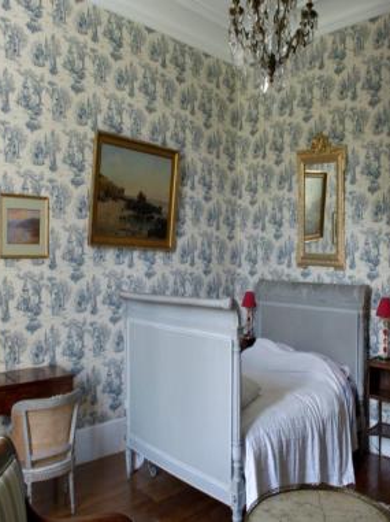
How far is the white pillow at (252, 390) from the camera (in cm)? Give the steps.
Opposite edges: (243, 375), (242, 410)
Actual size ≈ 22.4 cm
Size in pixels = √((243 − 242)² + (410 − 375)²) = 35 px
Focal length ≈ 450 px
Depth = focal length × actual size ÷ size in pixels = 450 × 22.4 ÷ 35 = 288.0 cm
